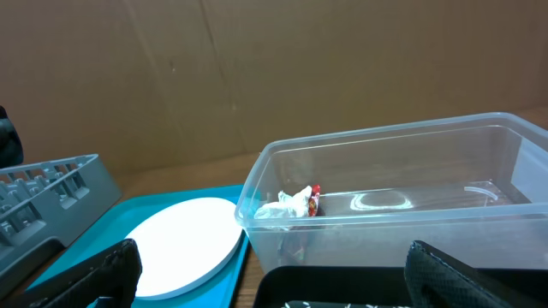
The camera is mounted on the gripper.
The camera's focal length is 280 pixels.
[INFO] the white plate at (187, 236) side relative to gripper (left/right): Left
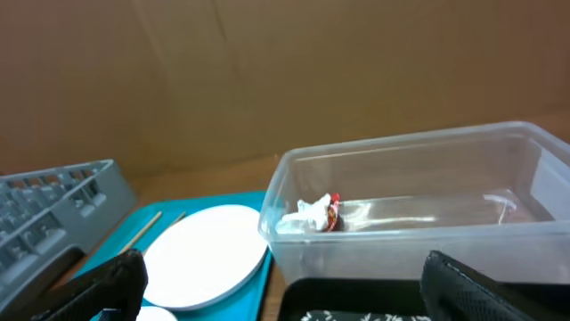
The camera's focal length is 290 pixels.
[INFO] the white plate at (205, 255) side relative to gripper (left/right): Left
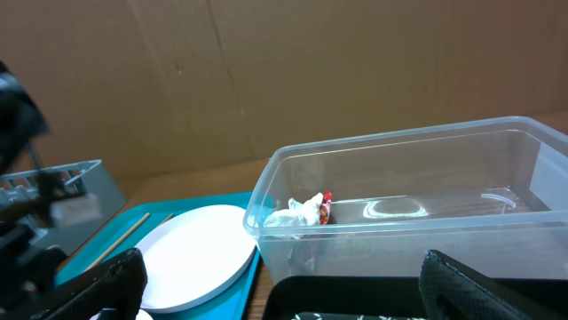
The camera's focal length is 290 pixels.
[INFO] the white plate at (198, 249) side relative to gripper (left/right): Left
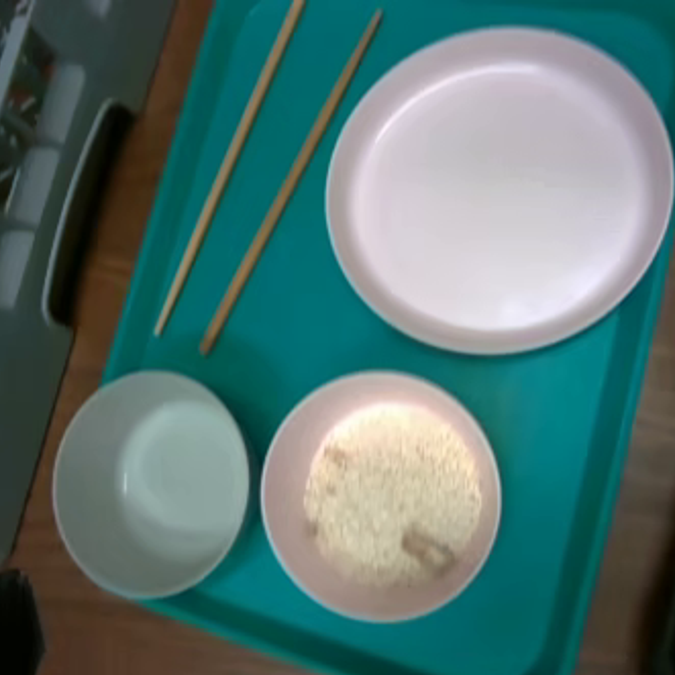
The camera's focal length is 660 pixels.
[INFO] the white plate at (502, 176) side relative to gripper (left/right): Right
